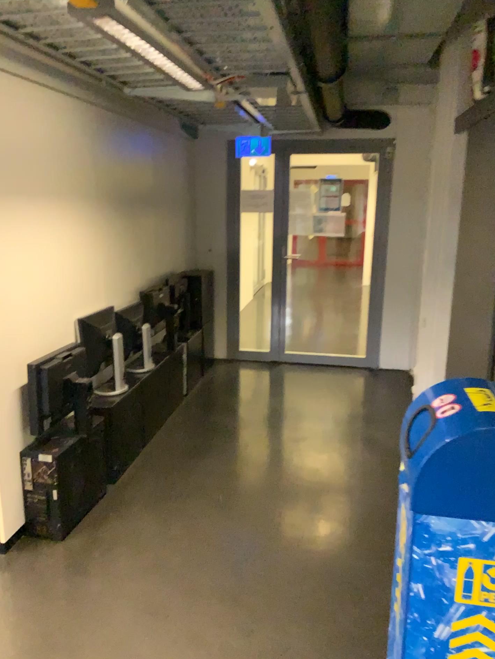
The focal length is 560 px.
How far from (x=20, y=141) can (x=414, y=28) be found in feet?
6.71

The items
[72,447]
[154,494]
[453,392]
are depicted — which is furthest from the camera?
[154,494]

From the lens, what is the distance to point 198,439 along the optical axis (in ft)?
12.2

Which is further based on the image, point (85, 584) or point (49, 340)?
point (49, 340)

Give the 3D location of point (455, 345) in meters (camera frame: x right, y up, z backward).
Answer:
(1.29, -0.10, -3.48)

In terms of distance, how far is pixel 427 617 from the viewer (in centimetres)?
143

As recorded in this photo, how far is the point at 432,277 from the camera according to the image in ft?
12.3

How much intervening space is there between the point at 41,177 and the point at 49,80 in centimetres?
45

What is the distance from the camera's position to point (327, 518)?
2851mm

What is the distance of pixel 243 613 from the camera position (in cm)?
221

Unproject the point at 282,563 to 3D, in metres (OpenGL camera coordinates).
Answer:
(0.16, -1.03, -2.50)

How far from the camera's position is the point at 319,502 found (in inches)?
118

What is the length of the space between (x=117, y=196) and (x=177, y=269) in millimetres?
1424

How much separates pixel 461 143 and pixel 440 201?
0.40 m

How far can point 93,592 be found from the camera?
2.30 meters

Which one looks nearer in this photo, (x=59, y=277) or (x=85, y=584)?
(x=85, y=584)

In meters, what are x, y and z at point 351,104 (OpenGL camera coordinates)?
(0.79, 1.73, -4.29)

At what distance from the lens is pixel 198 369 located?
497 cm

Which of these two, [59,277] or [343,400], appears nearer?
[59,277]

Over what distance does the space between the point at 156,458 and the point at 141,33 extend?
2.41 m

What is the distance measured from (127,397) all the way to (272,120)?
7.23 ft

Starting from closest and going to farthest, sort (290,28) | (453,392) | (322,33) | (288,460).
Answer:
(453,392) < (290,28) < (322,33) < (288,460)

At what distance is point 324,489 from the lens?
3.12m
